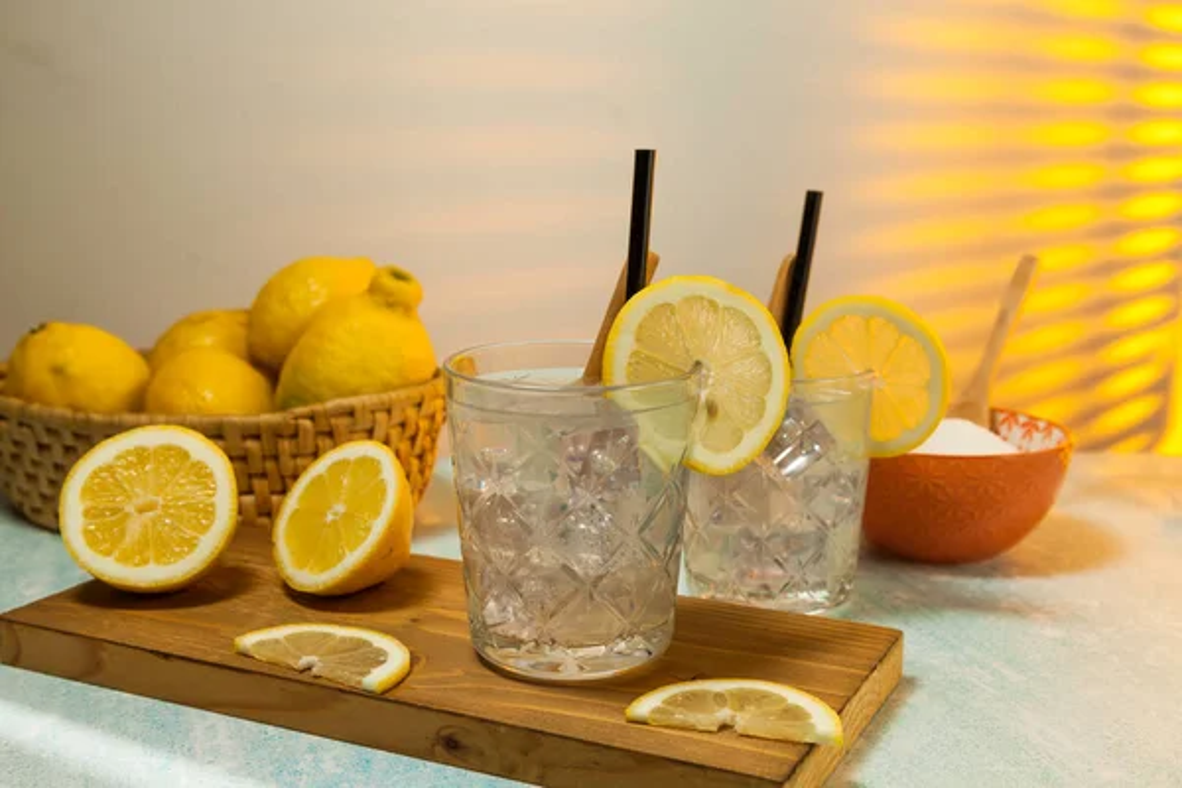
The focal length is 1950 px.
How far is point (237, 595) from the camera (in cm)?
70.7
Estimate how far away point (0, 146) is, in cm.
101.7
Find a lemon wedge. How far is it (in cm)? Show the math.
Position in the image: (739, 710)
Opposite edges: (633, 702), (840, 720)
Span in pixels = √((840 - 633)² + (720 - 702)²) = 208 px
Actual span ≈ 6.4 cm
Distance = focal length × actual span / span in pixels = 1950 × 6.4 / 208 = 60.0 cm
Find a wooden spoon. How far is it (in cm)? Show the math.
Position in the image: (993, 349)
Opposite edges: (966, 418), (1029, 255)
Span in pixels = √((1029 - 966)² + (418 - 255)²) = 175 px
Actual span ≈ 7.6 cm
Distance = focal length × actual span / span in pixels = 1950 × 7.6 / 175 = 84.7 cm
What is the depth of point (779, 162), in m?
0.989
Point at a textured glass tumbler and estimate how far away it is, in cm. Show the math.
Position in the image: (566, 509)
Opposite edges: (546, 343), (590, 678)
Span in pixels = √((590 - 546)² + (678 - 343)²) = 338 px
Actual span ≈ 10.8 cm
Distance = focal length × actual span / span in pixels = 1950 × 10.8 / 338 = 62.3 cm
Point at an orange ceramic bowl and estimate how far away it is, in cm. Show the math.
Position in the image: (968, 495)
Opposite edges: (865, 532), (1070, 456)
Span in pixels = √((1070 - 865)² + (532 - 456)²) = 219 px
Actual span ≈ 8.4 cm
Distance = focal length × actual span / span in pixels = 1950 × 8.4 / 219 = 74.8 cm
